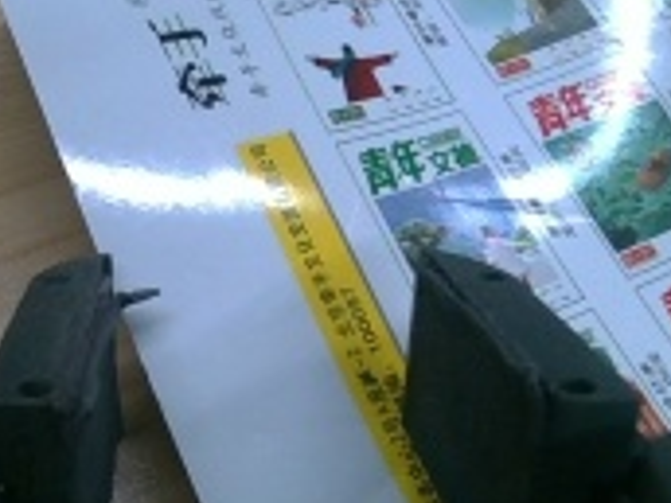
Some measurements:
The cover at pixel (x=614, y=103) appears at a camera distance of 6.4 inches.
The camera's distance to the spot at (x=220, y=267) is greater than its distance to the spot at (x=493, y=481) by 1.1 inches.
The distance from the camera to the spot at (x=99, y=348) is 3.2 inches.
